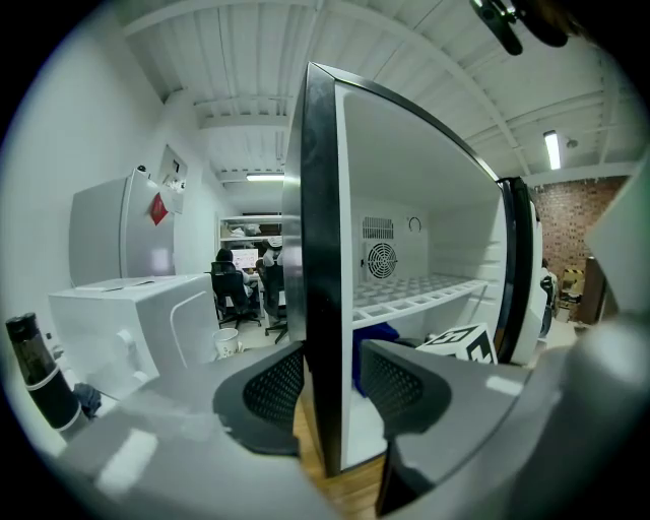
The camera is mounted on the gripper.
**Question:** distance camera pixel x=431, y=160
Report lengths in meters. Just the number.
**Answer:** 0.160

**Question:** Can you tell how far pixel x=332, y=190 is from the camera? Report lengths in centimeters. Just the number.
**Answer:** 7.9

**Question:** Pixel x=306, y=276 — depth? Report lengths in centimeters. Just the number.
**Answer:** 9.2

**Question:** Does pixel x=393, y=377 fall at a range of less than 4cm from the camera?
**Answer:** No

